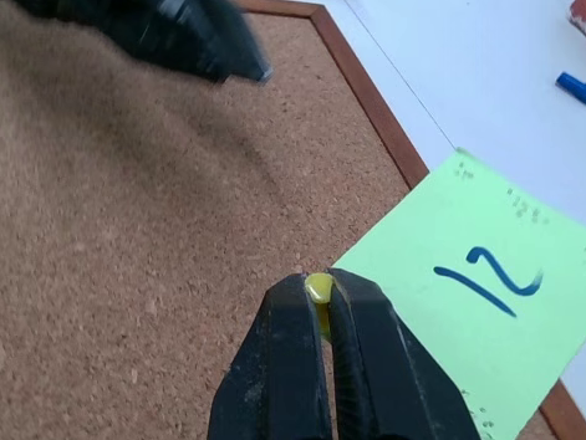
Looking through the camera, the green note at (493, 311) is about 12 cm away.
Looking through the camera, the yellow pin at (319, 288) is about 9 cm away.
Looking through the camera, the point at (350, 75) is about 31 cm away.
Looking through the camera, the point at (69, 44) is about 24 cm away.
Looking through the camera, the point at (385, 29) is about 39 cm away.
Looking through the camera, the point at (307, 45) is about 32 cm away.
